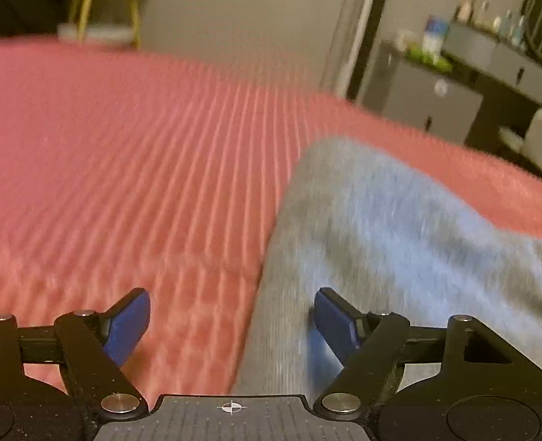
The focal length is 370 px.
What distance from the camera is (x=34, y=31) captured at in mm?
1348

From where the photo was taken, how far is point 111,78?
44.5cm

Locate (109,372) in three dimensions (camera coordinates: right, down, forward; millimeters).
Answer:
(-33, 32, 69)

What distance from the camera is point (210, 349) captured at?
7.11 inches

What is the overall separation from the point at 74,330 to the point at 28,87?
42.9 centimetres

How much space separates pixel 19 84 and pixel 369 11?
1.341 meters

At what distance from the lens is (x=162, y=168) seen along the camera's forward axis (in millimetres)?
314

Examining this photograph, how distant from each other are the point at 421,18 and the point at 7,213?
1.758 meters

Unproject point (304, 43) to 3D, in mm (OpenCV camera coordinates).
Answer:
(178, -854, 1675)

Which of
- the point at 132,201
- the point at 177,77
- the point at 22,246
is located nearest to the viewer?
the point at 22,246

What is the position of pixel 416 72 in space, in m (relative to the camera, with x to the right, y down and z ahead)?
(0.560, -0.543, 1.256)

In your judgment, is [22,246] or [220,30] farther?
[220,30]

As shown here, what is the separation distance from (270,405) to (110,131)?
341 mm

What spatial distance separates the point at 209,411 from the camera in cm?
6.1

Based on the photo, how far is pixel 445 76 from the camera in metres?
1.251

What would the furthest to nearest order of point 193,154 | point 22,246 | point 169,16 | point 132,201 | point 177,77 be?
point 169,16
point 177,77
point 193,154
point 132,201
point 22,246

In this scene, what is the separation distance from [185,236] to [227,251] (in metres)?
0.032

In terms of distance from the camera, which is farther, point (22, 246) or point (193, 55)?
point (193, 55)

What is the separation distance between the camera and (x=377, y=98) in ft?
4.631

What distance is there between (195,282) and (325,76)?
1.722m

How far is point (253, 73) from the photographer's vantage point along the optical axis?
1.781m

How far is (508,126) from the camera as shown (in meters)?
1.349

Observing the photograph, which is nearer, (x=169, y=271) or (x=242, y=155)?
(x=169, y=271)
